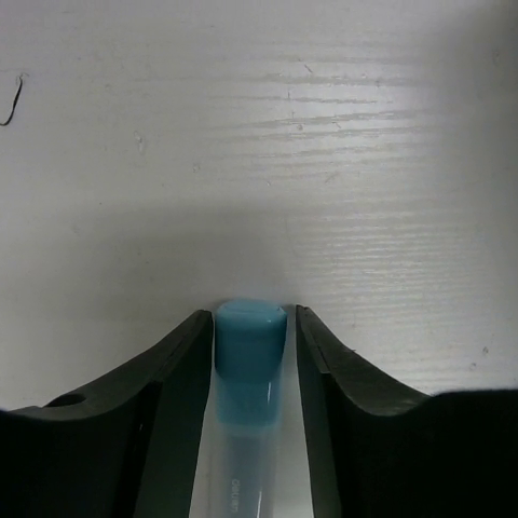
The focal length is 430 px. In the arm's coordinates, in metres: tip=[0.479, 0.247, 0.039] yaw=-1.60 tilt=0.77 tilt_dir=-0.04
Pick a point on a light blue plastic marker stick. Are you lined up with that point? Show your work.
Light blue plastic marker stick: pixel (245, 368)
Where the gripper would land if it went straight down: (253, 317)
Gap right in the image ≈ -0.003 m
Gap up in the image ≈ -0.014 m
Image right, in the arm's axes = (cos(yaw), sin(yaw)) = (cos(-1.60), sin(-1.60)) = (-0.029, -1.000)
Image up, in the arm's axes = (-sin(yaw), cos(yaw)) = (1.000, -0.029)
Move = gap right × image right + gap up × image up = -0.003 × (-0.029, -1.000) + (-0.014) × (1.000, -0.029) = (-0.014, 0.003) m
New position = tip + move = (0.479, 0.247) + (-0.014, 0.003) = (0.465, 0.250) m
Length of the move = √((-0.014)² + 0.003²) = 0.014 m
Lined up (within 0.02 m)? 0.014 < 0.02, so yes
